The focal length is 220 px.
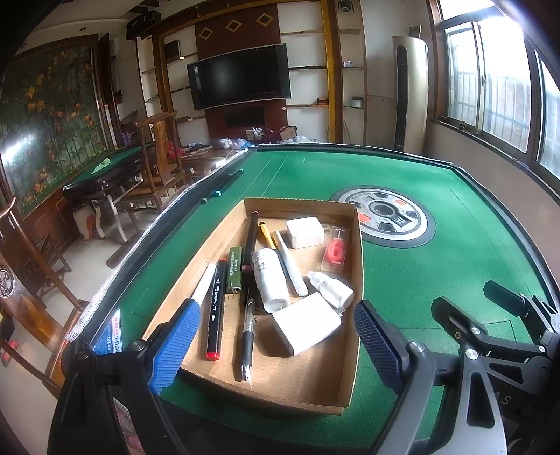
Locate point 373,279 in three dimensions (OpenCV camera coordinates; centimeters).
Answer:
(13.0, 5.2, 26.7)

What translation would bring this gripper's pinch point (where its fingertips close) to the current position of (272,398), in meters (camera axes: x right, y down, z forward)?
(-0.003, 0.084, 0.001)

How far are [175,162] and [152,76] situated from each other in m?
1.941

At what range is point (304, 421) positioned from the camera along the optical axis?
14.3cm

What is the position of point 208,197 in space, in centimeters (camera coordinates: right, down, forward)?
(-16.1, -10.2, 48.0)

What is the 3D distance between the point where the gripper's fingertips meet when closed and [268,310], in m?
0.103

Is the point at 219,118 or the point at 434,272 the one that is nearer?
the point at 434,272

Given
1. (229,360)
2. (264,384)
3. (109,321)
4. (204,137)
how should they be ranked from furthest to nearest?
(204,137) > (109,321) > (229,360) > (264,384)

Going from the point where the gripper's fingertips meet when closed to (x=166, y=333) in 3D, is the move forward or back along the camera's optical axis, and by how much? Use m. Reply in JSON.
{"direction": "back", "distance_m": 0.053}

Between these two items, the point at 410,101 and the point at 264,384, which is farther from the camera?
the point at 410,101

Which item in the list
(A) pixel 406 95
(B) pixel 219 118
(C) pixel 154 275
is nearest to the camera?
(C) pixel 154 275

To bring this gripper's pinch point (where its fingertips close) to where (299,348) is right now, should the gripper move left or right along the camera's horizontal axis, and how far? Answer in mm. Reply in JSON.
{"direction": "right", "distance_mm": 21}

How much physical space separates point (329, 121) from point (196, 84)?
1.712 m

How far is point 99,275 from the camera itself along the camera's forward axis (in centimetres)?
132.1

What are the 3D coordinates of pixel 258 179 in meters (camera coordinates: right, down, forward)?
(-0.050, -0.164, 0.552)

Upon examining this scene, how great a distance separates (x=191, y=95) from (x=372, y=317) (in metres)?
3.034

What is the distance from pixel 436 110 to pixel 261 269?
2.439 metres

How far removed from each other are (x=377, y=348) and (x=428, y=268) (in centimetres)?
26.6

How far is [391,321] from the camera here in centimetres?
21.4

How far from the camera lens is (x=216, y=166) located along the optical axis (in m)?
1.792

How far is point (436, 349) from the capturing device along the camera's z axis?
17.2 centimetres

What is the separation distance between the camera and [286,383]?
172 millimetres

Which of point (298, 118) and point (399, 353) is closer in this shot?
point (399, 353)

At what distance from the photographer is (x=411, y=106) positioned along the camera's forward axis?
1.465 m

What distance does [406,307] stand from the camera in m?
0.225

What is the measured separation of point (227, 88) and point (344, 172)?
2.321 m

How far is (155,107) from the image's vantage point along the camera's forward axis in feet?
7.559
